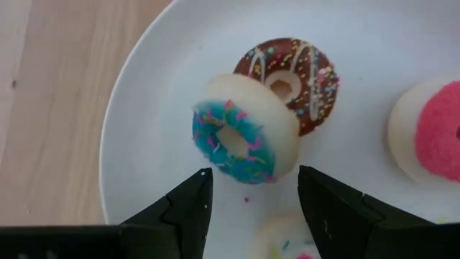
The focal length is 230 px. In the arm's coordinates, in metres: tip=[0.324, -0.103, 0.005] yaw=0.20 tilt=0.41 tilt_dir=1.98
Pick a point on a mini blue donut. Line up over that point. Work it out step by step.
Mini blue donut: at (233, 140)
Where the gripper would land: (253, 172)
Offset right in the image ~ -0.008 m
Offset up in the image ~ 0.015 m
Image right, in the arm's axes = (cos(yaw), sin(yaw)) = (cos(0.20), sin(0.20)) = (0.980, 0.199)
Image up, in the arm's axes = (-sin(yaw), cos(yaw)) = (-0.199, 0.980)
Move = offset right * image right + offset up * image up = -0.008 * (0.980, 0.199) + 0.015 * (-0.199, 0.980) = (-0.011, 0.013) m
New position = tip + move = (0.324, -0.103) + (-0.011, 0.013) = (0.313, -0.090) m
Distance to move = sqrt((-0.011)**2 + 0.013**2) = 0.017 m
Lined up before moving (within 0.02 m)? 0.017 < 0.02, so yes
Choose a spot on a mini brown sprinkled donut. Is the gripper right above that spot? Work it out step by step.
Mini brown sprinkled donut: at (298, 79)
Where the gripper would land: (253, 172)
Offset right in the image ~ 0.018 m
Offset up in the image ~ 0.040 m
Image right, in the arm's axes = (cos(yaw), sin(yaw)) = (cos(0.20), sin(0.20)) = (0.980, 0.199)
Image up, in the arm's axes = (-sin(yaw), cos(yaw)) = (-0.199, 0.980)
Move = offset right * image right + offset up * image up = 0.018 * (0.980, 0.199) + 0.040 * (-0.199, 0.980) = (0.010, 0.043) m
New position = tip + move = (0.324, -0.103) + (0.010, 0.043) = (0.334, -0.060) m
Distance to move = sqrt(0.010**2 + 0.043**2) = 0.044 m
Lined up (within 0.02 m)? 0.044 >= 0.02, so no
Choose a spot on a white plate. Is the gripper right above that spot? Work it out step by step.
White plate: at (165, 108)
Where the gripper would land: (253, 172)
Offset right in the image ~ -0.045 m
Offset up in the image ~ 0.031 m
Image right, in the arm's axes = (cos(yaw), sin(yaw)) = (cos(0.20), sin(0.20)) = (0.980, 0.199)
Image up, in the arm's axes = (-sin(yaw), cos(yaw)) = (-0.199, 0.980)
Move = offset right * image right + offset up * image up = -0.045 * (0.980, 0.199) + 0.031 * (-0.199, 0.980) = (-0.050, 0.021) m
New position = tip + move = (0.324, -0.103) + (-0.050, 0.021) = (0.274, -0.082) m
Distance to move = sqrt((-0.050)**2 + 0.021**2) = 0.054 m
Lined up (within 0.02 m)? 0.054 >= 0.02, so no
